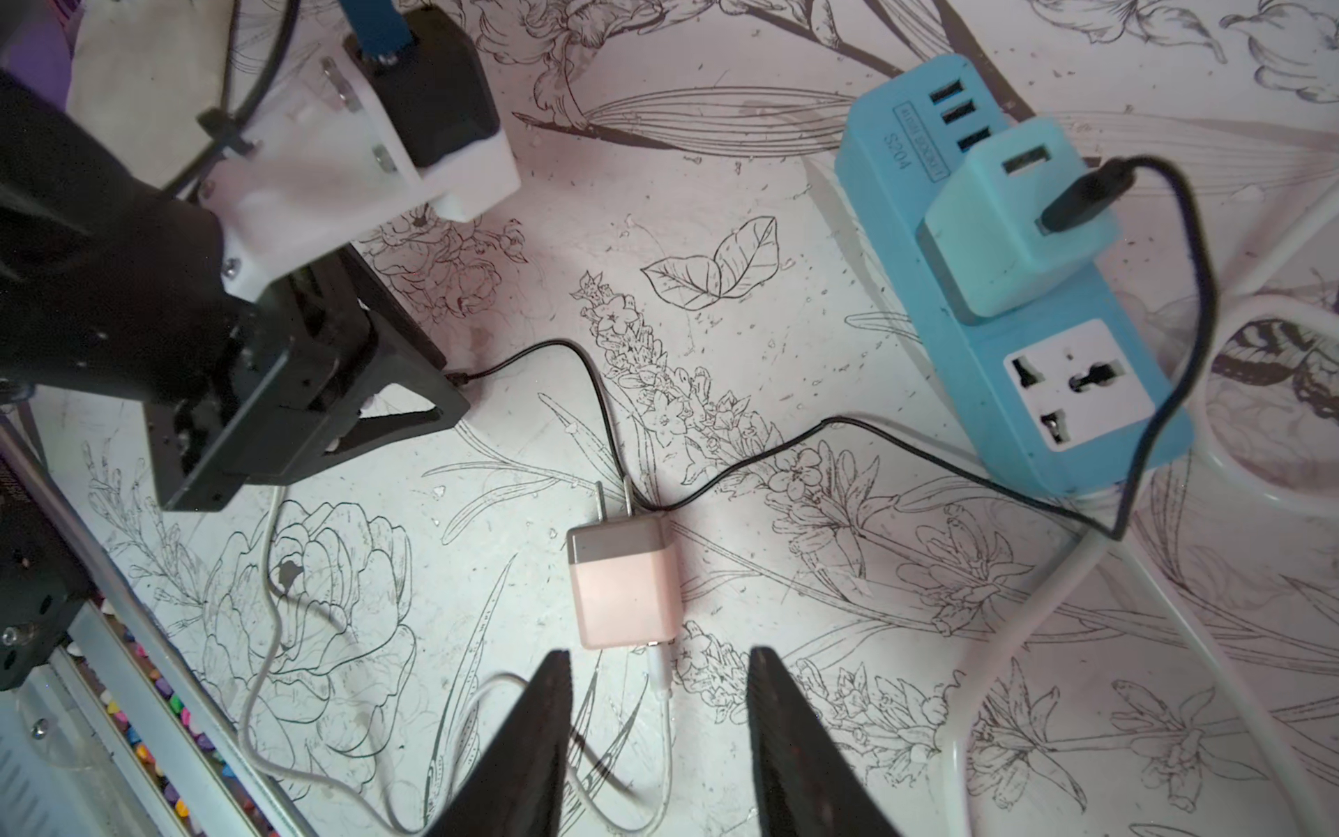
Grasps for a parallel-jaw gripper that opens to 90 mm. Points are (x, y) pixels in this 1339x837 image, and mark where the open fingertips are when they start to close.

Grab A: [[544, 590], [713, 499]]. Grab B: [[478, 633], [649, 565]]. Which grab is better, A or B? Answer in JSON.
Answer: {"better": "A", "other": "finger_hits_object"}

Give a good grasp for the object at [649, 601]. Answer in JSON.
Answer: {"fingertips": [[563, 584], [706, 566]]}

